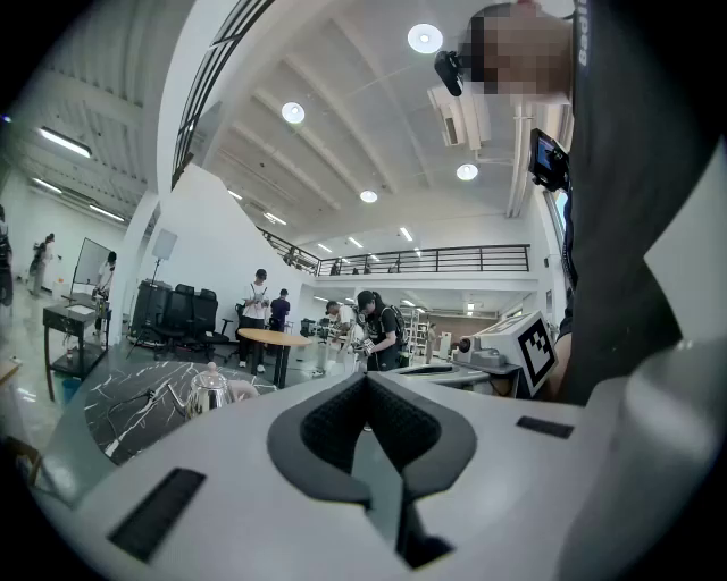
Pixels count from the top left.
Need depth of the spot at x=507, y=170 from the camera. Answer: Close to 11.5 ft.
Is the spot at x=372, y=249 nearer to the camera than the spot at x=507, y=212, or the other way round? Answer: The spot at x=507, y=212 is in front.
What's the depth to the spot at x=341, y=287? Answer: Roughly 20.2 ft.
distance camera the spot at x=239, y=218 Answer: It's about 11.3 ft away.
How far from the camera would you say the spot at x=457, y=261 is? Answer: Maybe 15.7 ft.
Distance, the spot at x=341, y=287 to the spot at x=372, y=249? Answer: Roughly 11.5 ft.
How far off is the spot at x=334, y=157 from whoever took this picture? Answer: That's 16.0 ft.
